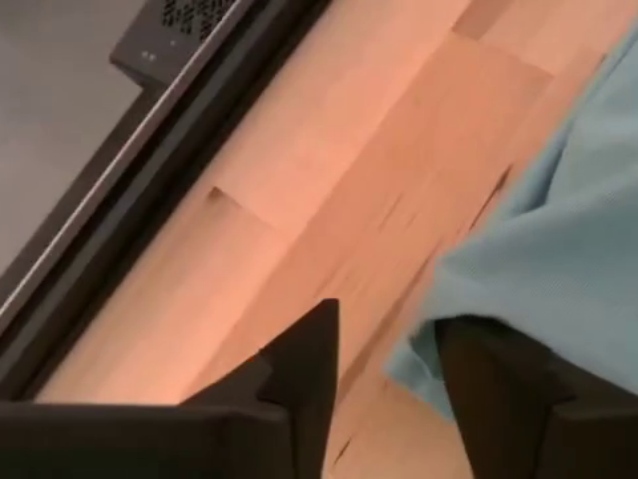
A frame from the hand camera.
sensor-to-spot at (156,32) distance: 521 mm
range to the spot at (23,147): 1411 mm
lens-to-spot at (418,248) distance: 148 mm
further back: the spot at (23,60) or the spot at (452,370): the spot at (23,60)
